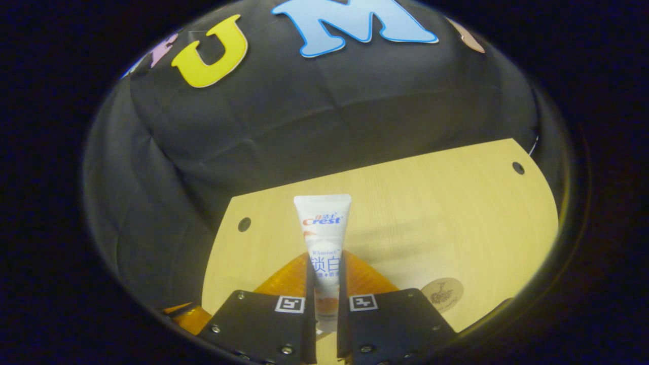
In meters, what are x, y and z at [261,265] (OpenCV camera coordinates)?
(-0.144, 0.202, 0.305)

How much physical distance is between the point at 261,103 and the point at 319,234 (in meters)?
0.376

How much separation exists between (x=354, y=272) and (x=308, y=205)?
71 millimetres

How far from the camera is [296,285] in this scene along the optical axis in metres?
0.088

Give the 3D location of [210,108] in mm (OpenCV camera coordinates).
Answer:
(-326, -251, 320)

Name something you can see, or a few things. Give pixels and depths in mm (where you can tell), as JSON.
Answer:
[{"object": "toothpaste", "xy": [322, 238], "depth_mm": 126}, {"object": "desk", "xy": [446, 218], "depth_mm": 252}, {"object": "coaster", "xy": [441, 294]}]

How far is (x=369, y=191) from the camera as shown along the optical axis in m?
0.377

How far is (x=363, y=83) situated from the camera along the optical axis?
11.11 inches

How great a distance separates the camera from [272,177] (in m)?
0.528

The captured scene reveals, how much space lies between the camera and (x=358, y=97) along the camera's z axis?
1.026 ft

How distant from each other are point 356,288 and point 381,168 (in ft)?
1.265

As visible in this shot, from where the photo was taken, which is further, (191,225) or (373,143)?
(191,225)

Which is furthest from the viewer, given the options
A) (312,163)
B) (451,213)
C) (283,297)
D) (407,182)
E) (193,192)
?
(193,192)

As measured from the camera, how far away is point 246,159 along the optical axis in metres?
0.472

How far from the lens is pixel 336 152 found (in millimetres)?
443

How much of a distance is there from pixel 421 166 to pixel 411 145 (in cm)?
7.5

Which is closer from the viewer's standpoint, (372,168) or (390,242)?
(390,242)

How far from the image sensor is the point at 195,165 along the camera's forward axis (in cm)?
48.4
